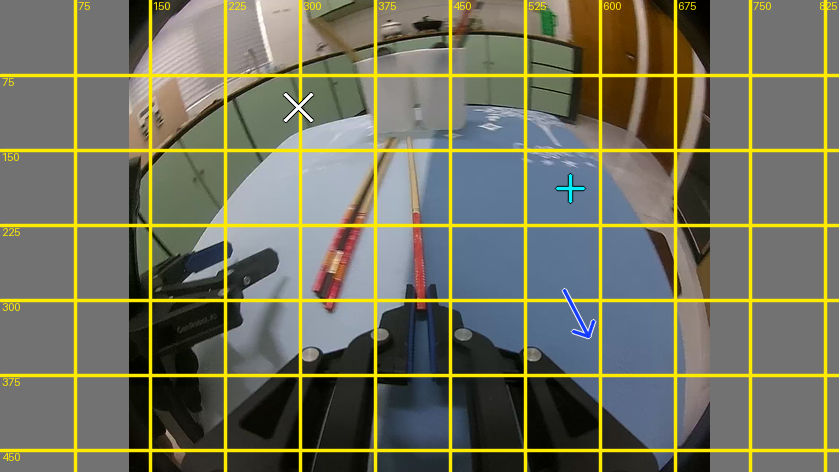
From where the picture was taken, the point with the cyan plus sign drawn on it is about 18.2 cm away.
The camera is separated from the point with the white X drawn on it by 126.2 cm.
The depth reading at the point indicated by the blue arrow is 9.6 cm.
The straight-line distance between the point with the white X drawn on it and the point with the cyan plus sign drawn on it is 176.8 cm.
